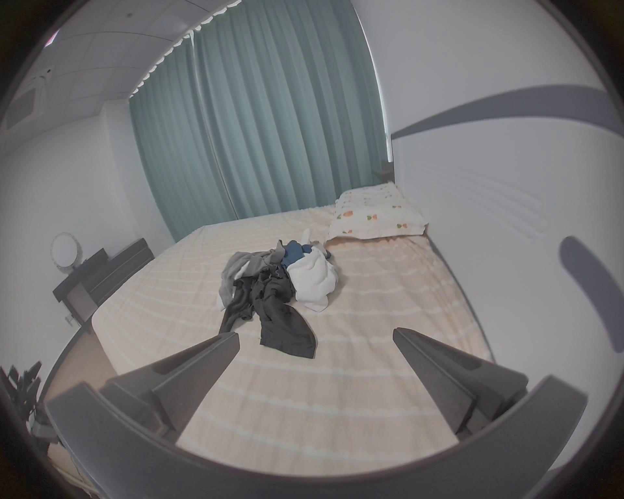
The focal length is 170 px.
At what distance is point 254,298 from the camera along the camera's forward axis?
0.481 m

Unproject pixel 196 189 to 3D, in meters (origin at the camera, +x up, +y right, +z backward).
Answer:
(0.779, -1.489, -1.862)

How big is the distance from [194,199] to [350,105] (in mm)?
2157

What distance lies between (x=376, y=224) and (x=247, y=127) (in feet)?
5.169

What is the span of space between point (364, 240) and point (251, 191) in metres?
1.490

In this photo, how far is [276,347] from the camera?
1.193 feet

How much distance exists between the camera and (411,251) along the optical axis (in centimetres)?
55.9

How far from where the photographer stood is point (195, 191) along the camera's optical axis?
1891 millimetres

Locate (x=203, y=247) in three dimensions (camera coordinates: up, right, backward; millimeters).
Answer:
(14, -790, -1112)

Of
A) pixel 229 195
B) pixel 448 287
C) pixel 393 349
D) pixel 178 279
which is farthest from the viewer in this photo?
pixel 229 195

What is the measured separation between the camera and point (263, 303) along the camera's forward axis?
44.3 cm

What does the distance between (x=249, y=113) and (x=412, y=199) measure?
5.289 ft

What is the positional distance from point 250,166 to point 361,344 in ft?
5.922

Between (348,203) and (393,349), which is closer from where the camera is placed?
(393,349)

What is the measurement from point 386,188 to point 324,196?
71.3 cm

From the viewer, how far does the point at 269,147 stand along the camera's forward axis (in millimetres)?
1452

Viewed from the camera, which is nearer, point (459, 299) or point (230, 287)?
point (459, 299)

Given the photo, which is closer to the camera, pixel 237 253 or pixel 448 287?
pixel 448 287

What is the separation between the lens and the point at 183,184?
1.866 meters

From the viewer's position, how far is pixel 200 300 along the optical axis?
58.7cm

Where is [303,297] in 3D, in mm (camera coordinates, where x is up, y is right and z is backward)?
(-129, -23, -446)

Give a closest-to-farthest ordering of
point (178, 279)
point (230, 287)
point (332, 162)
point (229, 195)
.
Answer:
1. point (230, 287)
2. point (178, 279)
3. point (332, 162)
4. point (229, 195)

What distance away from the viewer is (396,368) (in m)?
0.266
